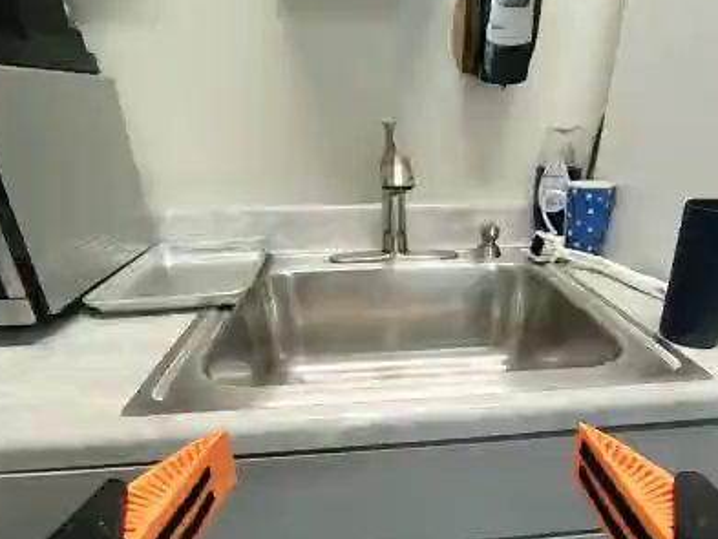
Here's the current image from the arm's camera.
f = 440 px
Operator: Give me the range from the camera to the stainless steel sink seen at <408, 327>. Round it.
Robot: roughly 0.88m
Operator: Say whether the silver microwave seen at <61, 185> sits closer to the lens than the grey cabinet fronts seen at <474, 521> does.
Robot: no
Operator: What depth would a depth sensor at the camera report for the pale countertop seen at <348, 426>? Round it.
Robot: roughly 0.42m
Operator: What is the distance between the pale countertop seen at <348, 426> and the point at <362, 296>, measured point to point? Round it.
Robot: roughly 0.46m
